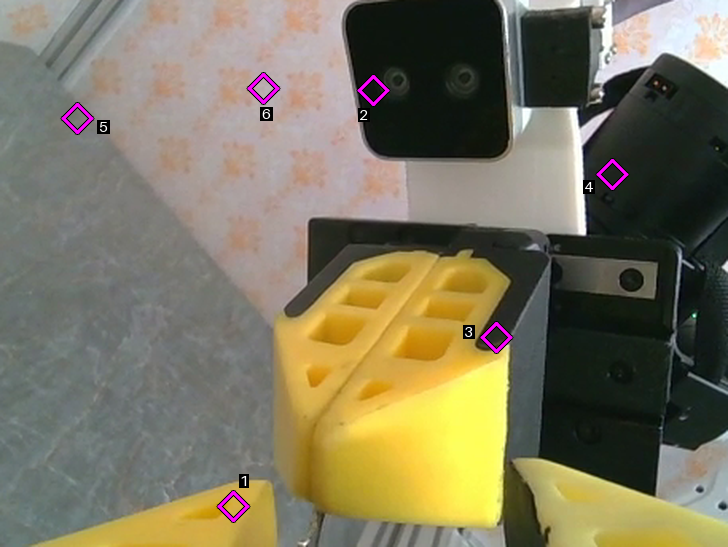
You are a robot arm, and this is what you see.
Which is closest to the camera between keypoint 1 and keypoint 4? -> Keypoint 1
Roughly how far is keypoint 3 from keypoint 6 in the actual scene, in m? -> Roughly 0.728 m
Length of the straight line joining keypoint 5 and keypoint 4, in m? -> Roughly 0.724 m
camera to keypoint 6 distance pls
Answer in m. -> Roughly 0.783 m
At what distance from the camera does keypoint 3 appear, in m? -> Roughly 0.113 m
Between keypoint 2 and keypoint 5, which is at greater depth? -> Keypoint 5
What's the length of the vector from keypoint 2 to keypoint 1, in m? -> Roughly 0.112 m
